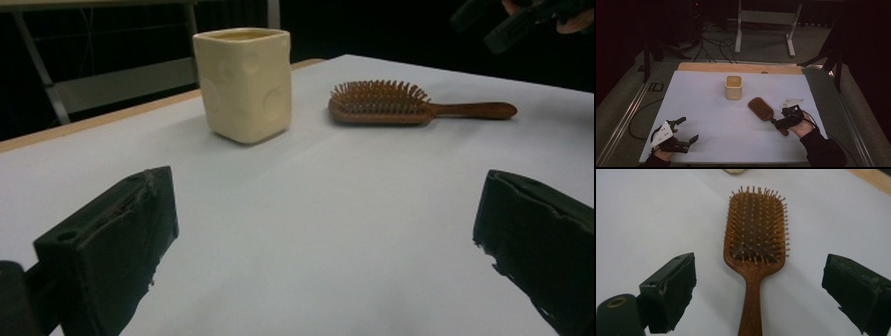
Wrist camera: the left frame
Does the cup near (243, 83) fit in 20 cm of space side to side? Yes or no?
yes
